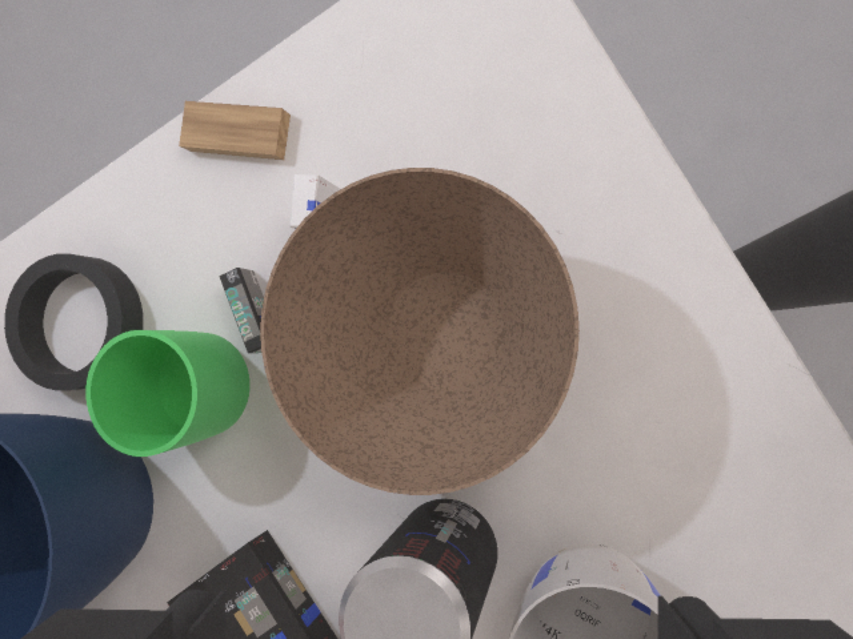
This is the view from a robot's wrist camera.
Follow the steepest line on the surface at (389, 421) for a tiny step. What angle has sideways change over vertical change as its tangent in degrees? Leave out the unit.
32
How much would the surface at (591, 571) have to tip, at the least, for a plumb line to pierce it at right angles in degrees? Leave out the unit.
88
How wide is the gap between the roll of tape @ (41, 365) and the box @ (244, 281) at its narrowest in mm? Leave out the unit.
79
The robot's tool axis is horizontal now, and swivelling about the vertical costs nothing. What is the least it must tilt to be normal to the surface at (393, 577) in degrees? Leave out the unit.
90
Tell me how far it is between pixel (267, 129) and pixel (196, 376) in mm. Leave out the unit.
176
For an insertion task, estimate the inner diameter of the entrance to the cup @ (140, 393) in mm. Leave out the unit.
72
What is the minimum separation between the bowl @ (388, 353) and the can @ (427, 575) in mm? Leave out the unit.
24
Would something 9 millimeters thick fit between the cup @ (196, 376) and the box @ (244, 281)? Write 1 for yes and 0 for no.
1
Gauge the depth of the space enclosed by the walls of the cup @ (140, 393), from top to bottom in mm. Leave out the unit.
67
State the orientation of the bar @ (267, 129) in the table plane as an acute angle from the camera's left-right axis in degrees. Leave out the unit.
8
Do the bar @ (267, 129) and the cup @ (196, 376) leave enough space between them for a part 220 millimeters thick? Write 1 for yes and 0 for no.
0
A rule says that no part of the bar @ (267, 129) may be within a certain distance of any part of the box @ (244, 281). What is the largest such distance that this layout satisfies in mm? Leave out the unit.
80
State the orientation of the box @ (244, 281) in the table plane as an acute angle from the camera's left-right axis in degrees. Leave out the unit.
67
